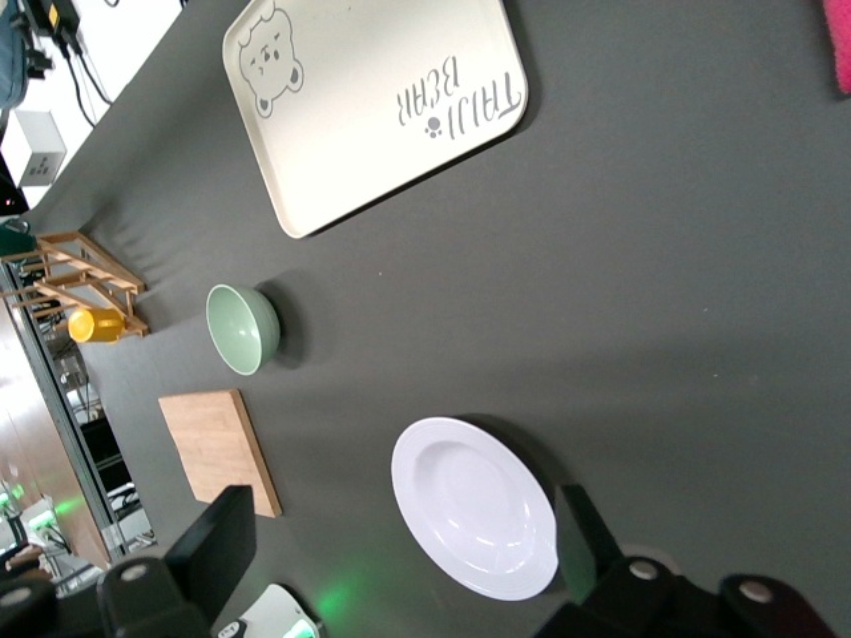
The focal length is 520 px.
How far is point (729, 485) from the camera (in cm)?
41.2
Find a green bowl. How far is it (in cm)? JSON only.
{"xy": [237, 319], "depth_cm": 76.6}
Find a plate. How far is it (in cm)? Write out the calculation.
Pixel: (474, 505)
Opposite edges: (402, 435), (548, 582)
Size in pixels = √((548 - 402)² + (582 - 435)²) = 207 px
Real size ≈ 21.5 cm
Depth = focal length × real size / size in pixels = 520 × 21.5 / 207 = 54.0 cm
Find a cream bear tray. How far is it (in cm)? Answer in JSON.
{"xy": [362, 93], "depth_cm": 53.4}
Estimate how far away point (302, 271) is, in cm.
68.0
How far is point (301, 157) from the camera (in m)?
0.616
